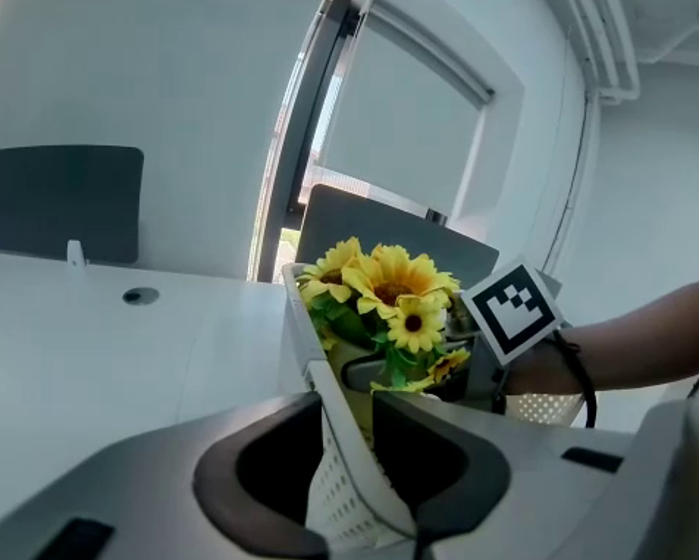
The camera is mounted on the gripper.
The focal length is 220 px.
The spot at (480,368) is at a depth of 15.5 cm.
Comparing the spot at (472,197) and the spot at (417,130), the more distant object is the spot at (472,197).
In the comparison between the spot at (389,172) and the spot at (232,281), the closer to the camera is the spot at (232,281).
